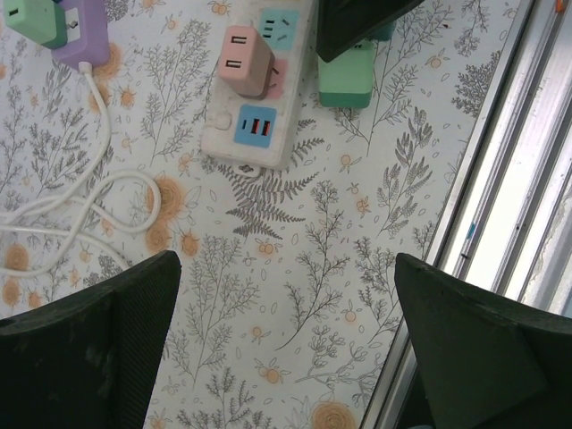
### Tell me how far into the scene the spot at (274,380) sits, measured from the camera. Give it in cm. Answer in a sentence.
The camera is separated from the spot at (274,380) by 32.4cm.

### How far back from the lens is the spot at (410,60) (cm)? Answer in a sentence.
Relative to the camera, the spot at (410,60) sits at a depth of 29.3cm.

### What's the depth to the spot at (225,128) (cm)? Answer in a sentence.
The camera depth at the spot at (225,128) is 30.8cm.

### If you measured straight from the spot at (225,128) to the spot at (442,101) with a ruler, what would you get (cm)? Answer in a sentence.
A straight line from the spot at (225,128) to the spot at (442,101) would be 18.4cm long.

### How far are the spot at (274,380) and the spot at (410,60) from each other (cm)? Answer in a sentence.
Measured point to point, the spot at (274,380) and the spot at (410,60) are 30.8cm apart.

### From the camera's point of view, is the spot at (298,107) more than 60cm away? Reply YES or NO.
NO

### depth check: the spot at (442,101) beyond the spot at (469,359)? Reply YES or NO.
YES

